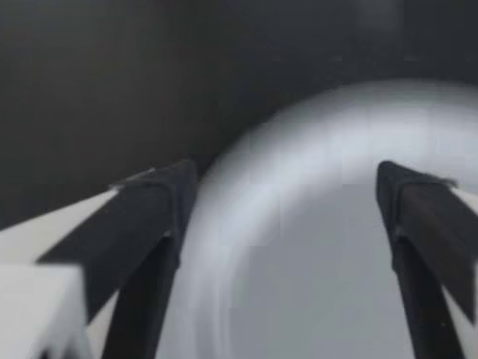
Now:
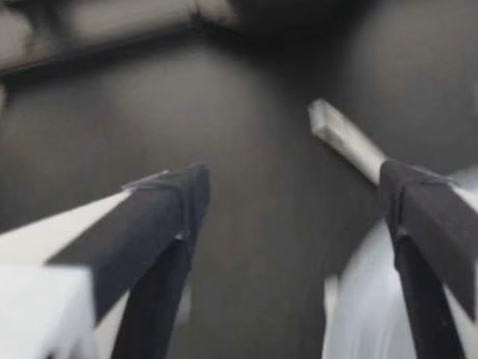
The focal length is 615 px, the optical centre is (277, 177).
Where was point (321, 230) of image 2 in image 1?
[161, 132]
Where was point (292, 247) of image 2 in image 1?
[125, 155]
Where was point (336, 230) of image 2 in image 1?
[180, 132]
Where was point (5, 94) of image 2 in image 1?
out of view
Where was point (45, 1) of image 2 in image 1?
out of view
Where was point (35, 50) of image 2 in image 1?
out of view
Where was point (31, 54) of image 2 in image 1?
out of view
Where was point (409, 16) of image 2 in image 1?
out of view
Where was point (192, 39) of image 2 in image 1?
out of view
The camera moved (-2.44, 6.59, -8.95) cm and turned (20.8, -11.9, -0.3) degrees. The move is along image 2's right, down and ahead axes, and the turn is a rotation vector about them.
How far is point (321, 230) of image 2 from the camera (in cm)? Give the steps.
In image 1: (161, 132)
Lens distortion: small
Without the rotation = (161, 132) rotated by (-20.8, 11.9, 0.3) degrees = (289, 360)
Parallax in y = 360 - 230 = 130 px
Pixels from centre = 360 - 177 = 183 px
Depth = (focal length × move down - pixels from centre × move ahead) / parallax = (615 × 6.59 - 183 × (-8.95)) / 130 = (4052.85 - (-1637.85)) / 130 = 5690.7 / 130 = 43.8 cm
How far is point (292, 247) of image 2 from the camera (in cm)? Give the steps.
In image 1: (125, 155)
Lens distortion: small
Without the rotation = (125, 155) rotated by (-20.8, 11.9, 0.3) degrees = (252, 383)
Parallax in y = 383 - 247 = 136 px
Pixels from centre = 383 - 177 = 206 px
Depth = (focal length × move down - pixels from centre × move ahead) / parallax = (615 × 6.59 - 206 × (-8.95)) / 136 = (4052.85 - (-1843.7)) / 136 = 5896.55 / 136 = 43.4 cm
